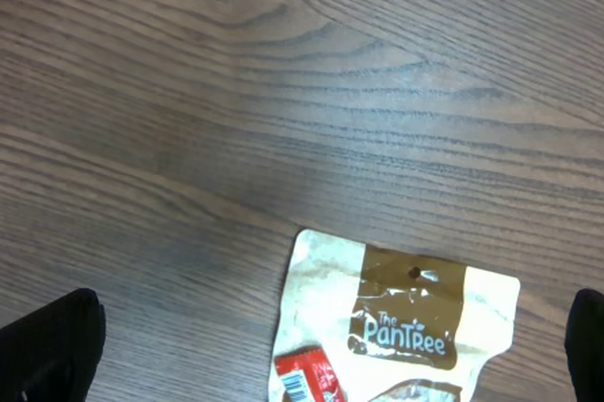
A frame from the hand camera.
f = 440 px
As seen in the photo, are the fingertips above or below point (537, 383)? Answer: above
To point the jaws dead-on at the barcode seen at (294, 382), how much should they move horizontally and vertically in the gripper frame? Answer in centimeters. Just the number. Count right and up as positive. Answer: [-2.0, -16.5]
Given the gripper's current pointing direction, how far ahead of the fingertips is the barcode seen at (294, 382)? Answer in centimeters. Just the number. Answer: 10.7
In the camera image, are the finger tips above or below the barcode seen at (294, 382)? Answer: above
